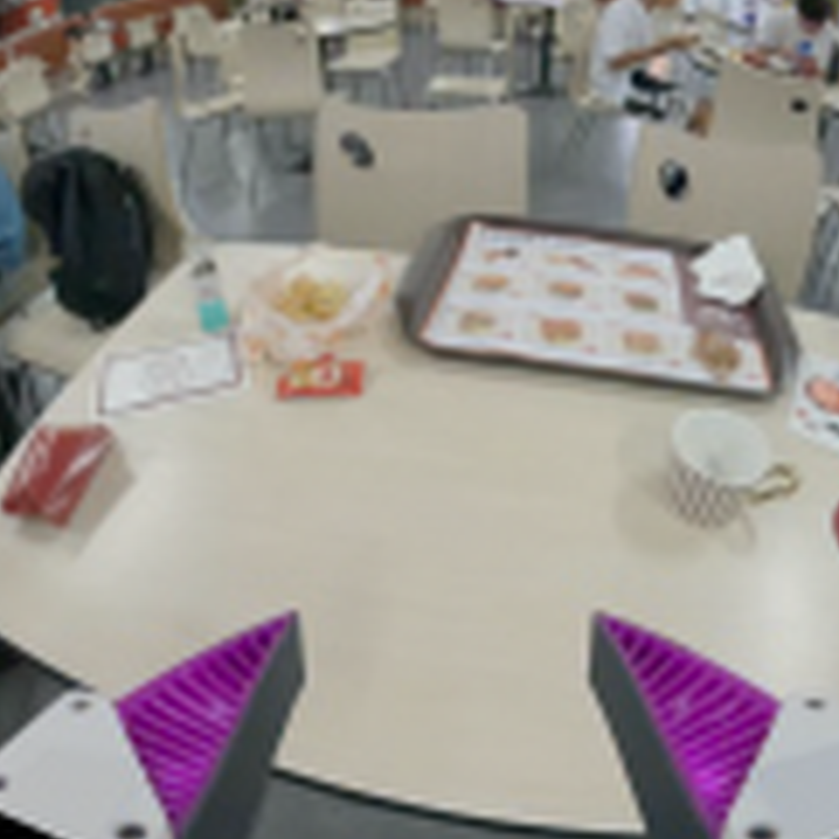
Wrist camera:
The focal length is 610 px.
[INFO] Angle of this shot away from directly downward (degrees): 45°
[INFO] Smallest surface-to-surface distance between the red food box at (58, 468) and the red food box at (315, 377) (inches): 6.3 in
